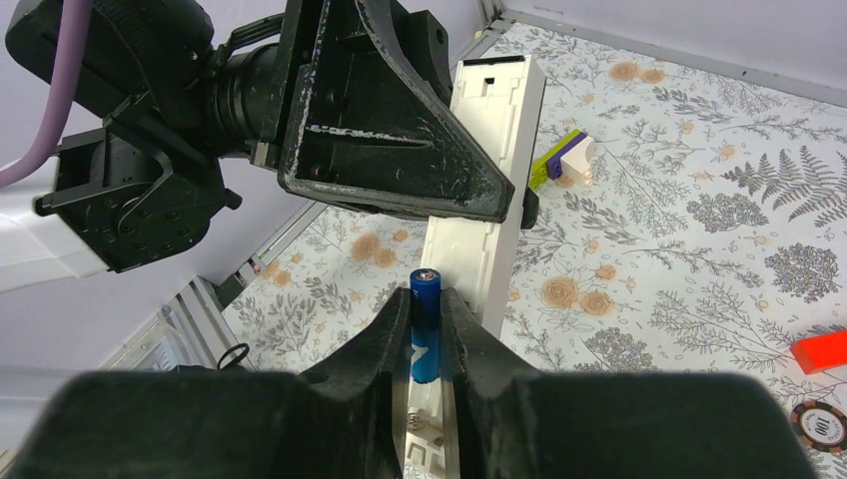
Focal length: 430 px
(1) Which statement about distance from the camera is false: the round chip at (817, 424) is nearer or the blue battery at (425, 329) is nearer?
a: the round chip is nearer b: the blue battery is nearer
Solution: a
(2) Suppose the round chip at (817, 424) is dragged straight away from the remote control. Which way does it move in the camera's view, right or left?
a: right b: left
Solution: a
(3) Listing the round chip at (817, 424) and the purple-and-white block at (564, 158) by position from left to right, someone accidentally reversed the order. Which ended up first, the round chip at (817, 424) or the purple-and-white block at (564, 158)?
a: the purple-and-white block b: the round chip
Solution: b
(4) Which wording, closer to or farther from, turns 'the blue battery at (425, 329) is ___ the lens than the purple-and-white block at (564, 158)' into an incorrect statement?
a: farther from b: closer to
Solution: a
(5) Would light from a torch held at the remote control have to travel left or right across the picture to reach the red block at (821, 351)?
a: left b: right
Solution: b
